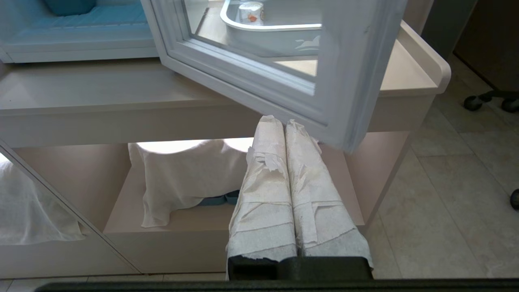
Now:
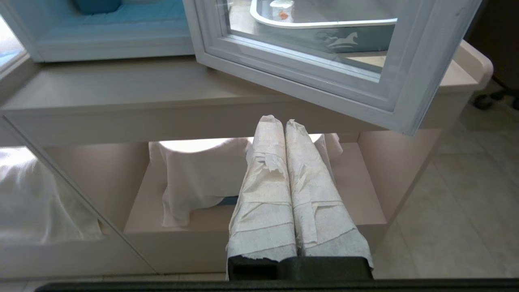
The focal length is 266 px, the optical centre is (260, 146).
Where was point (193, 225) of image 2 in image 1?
[172, 226]
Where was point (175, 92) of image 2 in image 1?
[139, 95]
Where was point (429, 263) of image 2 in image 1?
[412, 264]
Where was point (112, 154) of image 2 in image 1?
[92, 155]
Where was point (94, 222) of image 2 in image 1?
[73, 222]
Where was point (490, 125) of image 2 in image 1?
[478, 126]
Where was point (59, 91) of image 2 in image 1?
[26, 93]
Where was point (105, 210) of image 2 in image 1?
[83, 210]
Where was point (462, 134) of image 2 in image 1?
[450, 135]
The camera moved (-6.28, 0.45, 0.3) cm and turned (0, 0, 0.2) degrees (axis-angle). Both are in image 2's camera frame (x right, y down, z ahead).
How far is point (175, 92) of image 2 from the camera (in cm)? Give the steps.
In image 1: (139, 95)
Lens distortion: small
With the camera's turn undone = (139, 95) rotated by (0, 0, -0.2) degrees = (139, 95)
Disparity in x = 139 − 175 = -36 px
Pixels from centre = 139 − 260 = -121 px
Depth = (focal length × move right − pixels from centre × move ahead) ÷ disparity = (266 × (-6.28) − (-121) × 0.3) ÷ (-36) = (-1670.48 − (-36.3)) ÷ (-36) = -1634.18 ÷ (-36) = 45.4 cm
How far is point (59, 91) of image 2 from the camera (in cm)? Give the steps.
In image 1: (26, 93)
Lens distortion: small
With the camera's turn undone = (26, 93) rotated by (0, 0, -0.2) degrees = (26, 94)
Disparity in x = 26 − 59 = -33 px
Pixels from centre = 26 − 260 = -234 px
Depth = (focal length × move right − pixels from centre × move ahead) ÷ disparity = (266 × (-6.28) − (-234) × 0.3) ÷ (-33) = (-1670.48 − (-70.2)) ÷ (-33) = -1600.28 ÷ (-33) = 48.5 cm
